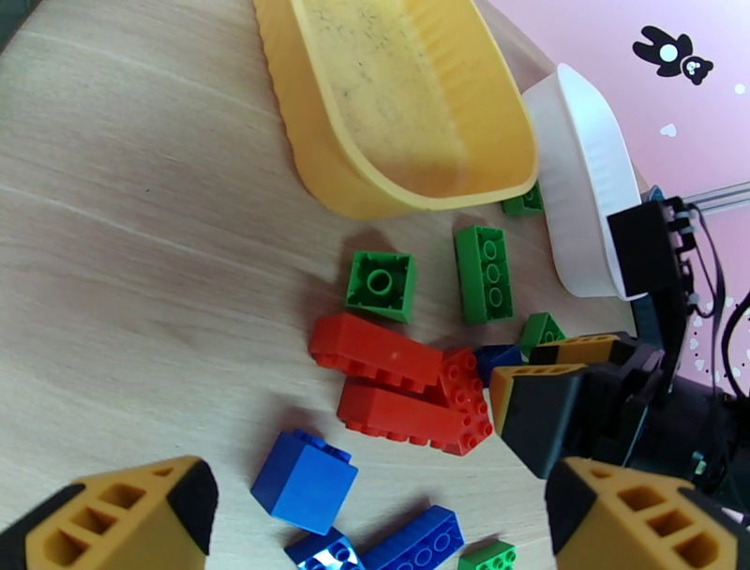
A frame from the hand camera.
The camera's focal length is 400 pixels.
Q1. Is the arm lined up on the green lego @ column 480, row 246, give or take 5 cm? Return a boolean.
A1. false

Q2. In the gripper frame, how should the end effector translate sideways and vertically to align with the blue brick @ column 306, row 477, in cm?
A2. left: 3.4 cm; down: 6.1 cm

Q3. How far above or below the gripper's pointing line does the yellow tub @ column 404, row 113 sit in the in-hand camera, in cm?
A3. up: 7.8 cm

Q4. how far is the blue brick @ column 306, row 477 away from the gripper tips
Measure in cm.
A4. 8.3 cm

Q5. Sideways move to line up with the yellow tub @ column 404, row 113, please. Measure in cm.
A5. right: 1.8 cm

